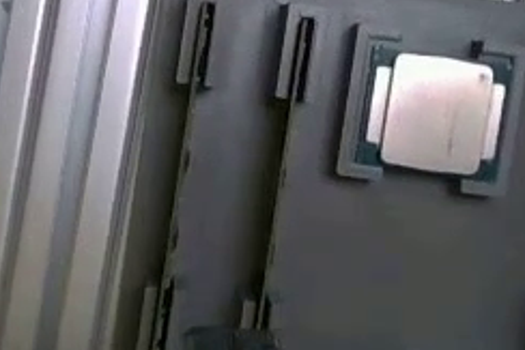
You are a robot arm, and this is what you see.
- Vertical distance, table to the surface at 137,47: 0.0 inches
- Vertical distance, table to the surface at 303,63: 1.0 inches
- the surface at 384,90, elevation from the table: 0.8 inches
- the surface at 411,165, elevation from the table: 0.9 inches
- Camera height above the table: 13.2 inches
